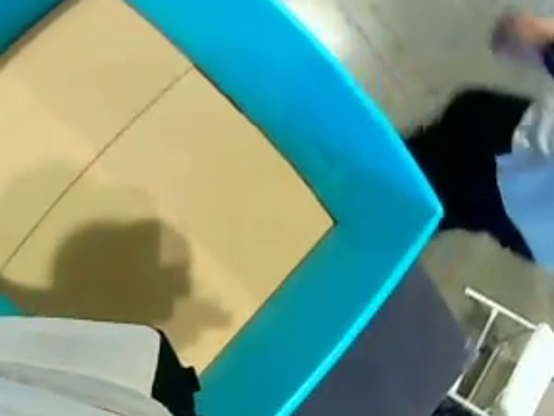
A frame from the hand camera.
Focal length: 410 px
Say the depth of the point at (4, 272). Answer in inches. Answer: 11.4
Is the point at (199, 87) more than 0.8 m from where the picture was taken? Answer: no
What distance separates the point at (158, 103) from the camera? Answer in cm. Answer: 35.3
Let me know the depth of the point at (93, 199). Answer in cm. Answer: 32.6
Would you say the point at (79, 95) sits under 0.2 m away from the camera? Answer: no
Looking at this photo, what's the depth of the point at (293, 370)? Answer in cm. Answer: 27.3
